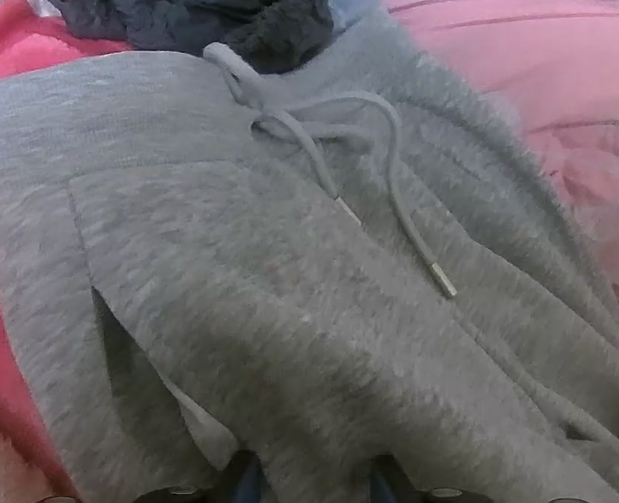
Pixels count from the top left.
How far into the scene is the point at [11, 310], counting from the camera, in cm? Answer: approx. 12.5 centimeters
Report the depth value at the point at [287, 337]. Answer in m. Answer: approx. 0.139 meters
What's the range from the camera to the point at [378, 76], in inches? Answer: approx. 14.0 inches
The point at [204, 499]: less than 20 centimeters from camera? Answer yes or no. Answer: yes
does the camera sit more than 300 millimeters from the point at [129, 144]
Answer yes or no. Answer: no
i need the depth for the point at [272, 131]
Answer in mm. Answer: approx. 242 millimeters
